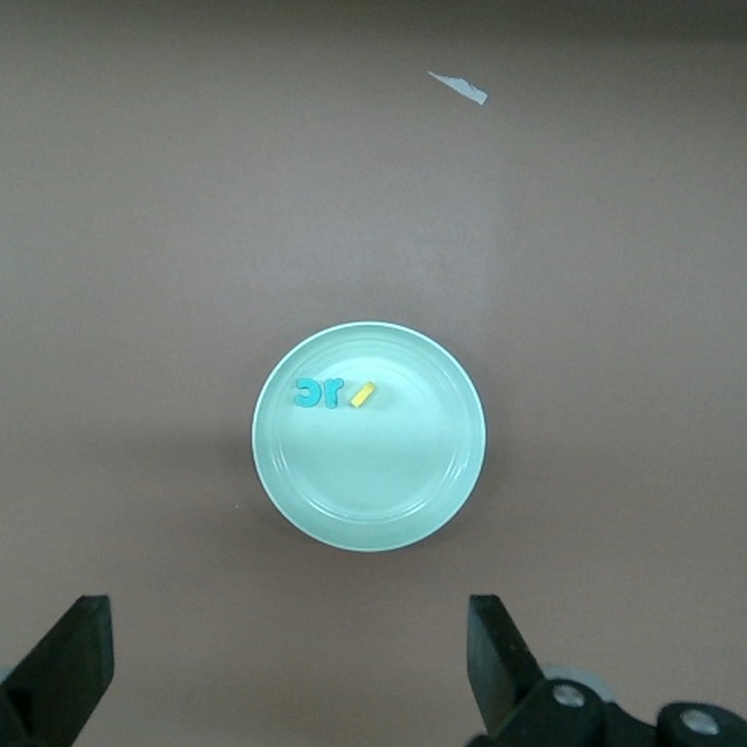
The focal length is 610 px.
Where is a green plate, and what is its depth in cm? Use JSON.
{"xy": [372, 475], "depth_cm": 53.3}
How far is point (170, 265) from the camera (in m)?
0.532
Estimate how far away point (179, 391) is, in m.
0.541
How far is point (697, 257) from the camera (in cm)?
51.7
